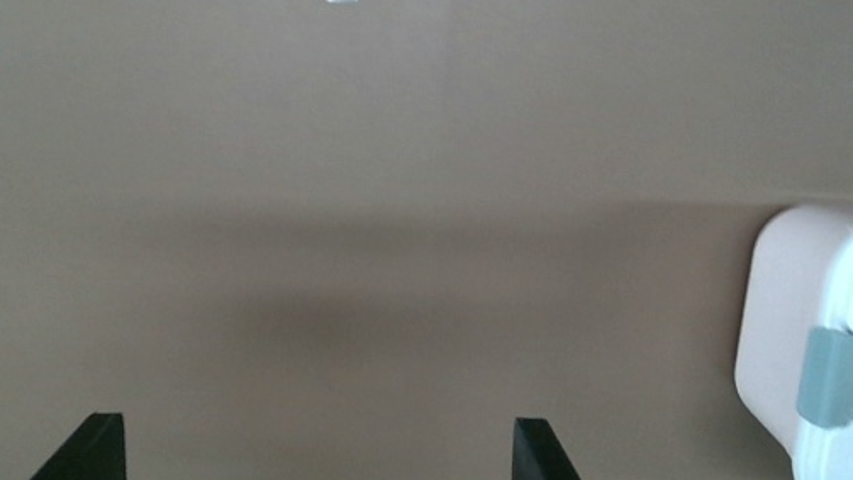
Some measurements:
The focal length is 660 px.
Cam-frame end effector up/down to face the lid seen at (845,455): down
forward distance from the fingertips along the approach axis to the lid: 26.3 centimeters
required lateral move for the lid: right
